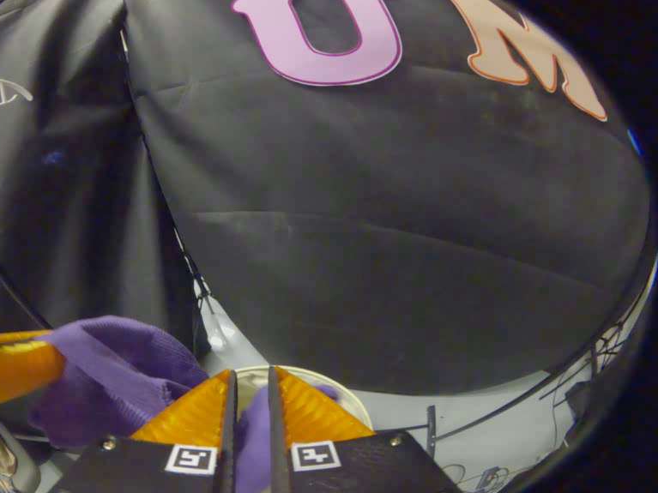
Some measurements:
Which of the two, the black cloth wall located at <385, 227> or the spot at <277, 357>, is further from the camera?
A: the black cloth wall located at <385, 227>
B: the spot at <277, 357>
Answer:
B
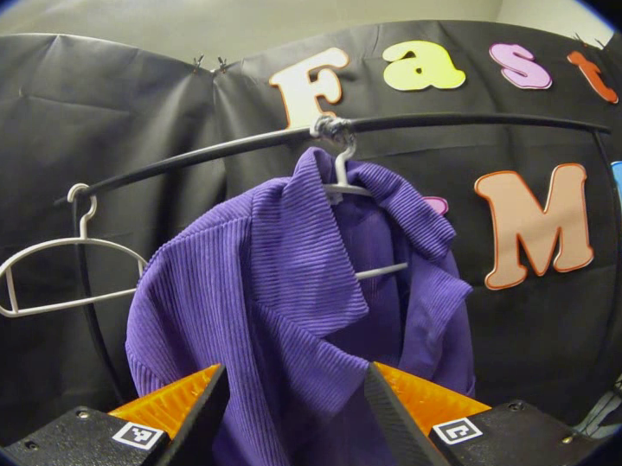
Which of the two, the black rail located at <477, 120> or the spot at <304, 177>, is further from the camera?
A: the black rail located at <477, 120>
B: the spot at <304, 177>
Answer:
A
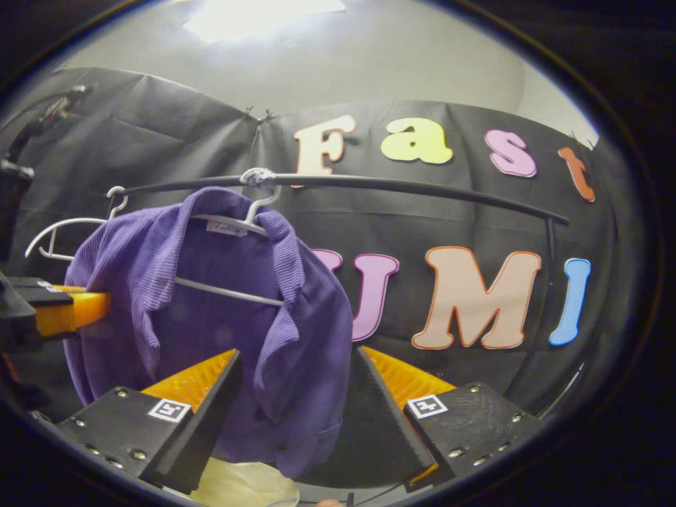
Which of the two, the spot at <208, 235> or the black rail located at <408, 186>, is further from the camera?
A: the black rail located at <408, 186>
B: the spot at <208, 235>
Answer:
A
